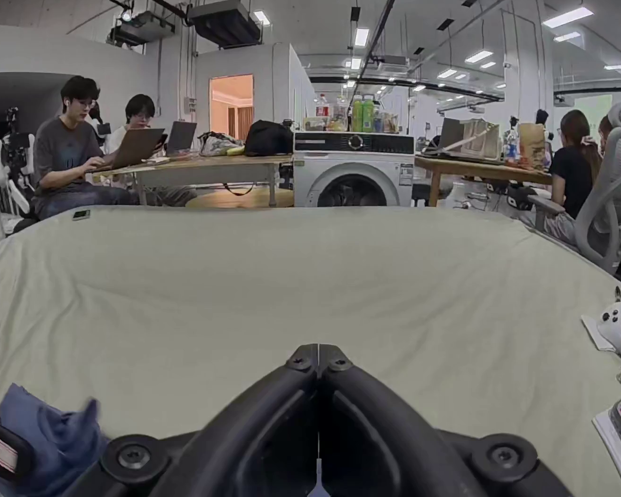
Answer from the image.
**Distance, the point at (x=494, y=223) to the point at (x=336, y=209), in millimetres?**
563 mm

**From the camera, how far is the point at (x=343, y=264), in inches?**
20.4 in

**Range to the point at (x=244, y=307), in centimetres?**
38.7 cm

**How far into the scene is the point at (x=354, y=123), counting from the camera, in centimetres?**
115.1 cm

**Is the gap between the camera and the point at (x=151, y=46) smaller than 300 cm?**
no

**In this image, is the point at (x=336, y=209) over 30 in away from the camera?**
yes

